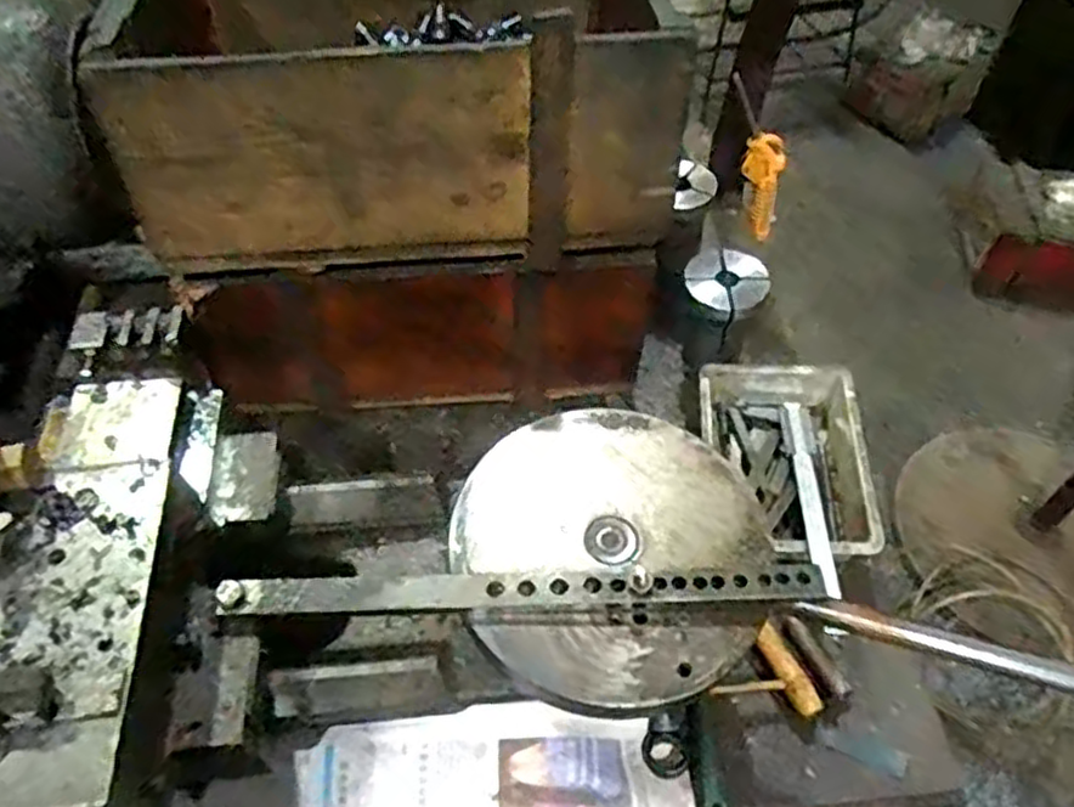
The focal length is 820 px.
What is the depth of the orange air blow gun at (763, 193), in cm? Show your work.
Edge pixels: (776, 134), (753, 237)
True span: about 11.2 cm
Span in pixels = sqrt((776 - 753)^2 + (237 - 134)^2) = 106 px
Distance = focal length * true span / span in pixels = 820 * 11.2 / 106 = 86.6 cm
